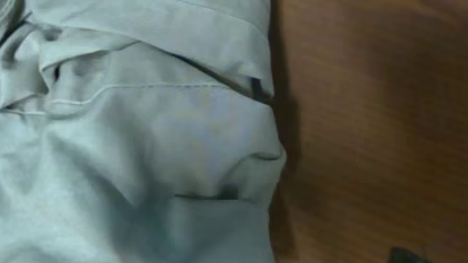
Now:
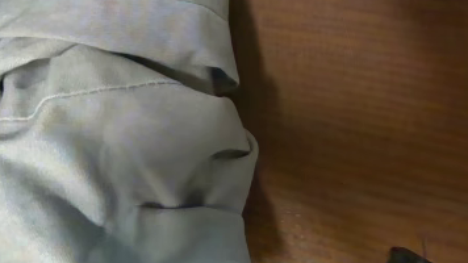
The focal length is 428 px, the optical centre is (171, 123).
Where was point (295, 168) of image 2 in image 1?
[315, 178]
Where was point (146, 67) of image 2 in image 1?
[200, 71]
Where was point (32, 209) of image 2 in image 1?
[81, 186]
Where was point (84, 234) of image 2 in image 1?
[126, 214]
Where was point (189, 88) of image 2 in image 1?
[238, 94]
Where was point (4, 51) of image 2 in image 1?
[69, 40]
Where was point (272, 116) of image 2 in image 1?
[299, 129]
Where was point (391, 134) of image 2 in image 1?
[400, 157]
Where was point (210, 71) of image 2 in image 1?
[251, 82]
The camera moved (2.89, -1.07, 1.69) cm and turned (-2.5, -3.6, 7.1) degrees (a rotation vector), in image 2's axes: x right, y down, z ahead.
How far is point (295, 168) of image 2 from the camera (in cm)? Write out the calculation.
Match in image 1: (315, 178)
Lens distortion: small
Without the rotation = (315, 178) rotated by (2.5, 3.6, -7.1) degrees = (350, 140)
Disparity in x = 350 − 295 = 55 px
Pixels from centre = 350 − 171 = 179 px
Depth = (focal length × move right − pixels from centre × move ahead) ÷ disparity = (428 × 2.89 − 179 × 1.69) ÷ 55 = (1236.92 − 302.51) ÷ 55 = 934.41 ÷ 55 = 17.0 cm
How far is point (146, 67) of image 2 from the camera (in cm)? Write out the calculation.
Match in image 1: (200, 71)
Lens distortion: small
Without the rotation = (200, 71) rotated by (2.5, 3.6, -7.1) degrees = (219, 47)
Disparity in x = 219 − 146 = 73 px
Pixels from centre = 219 − 171 = 48 px
Depth = (focal length × move right − pixels from centre × move ahead) ÷ disparity = (428 × 2.89 − 48 × 1.69) ÷ 73 = (1236.92 − 81.12) ÷ 73 = 1155.8 ÷ 73 = 15.8 cm
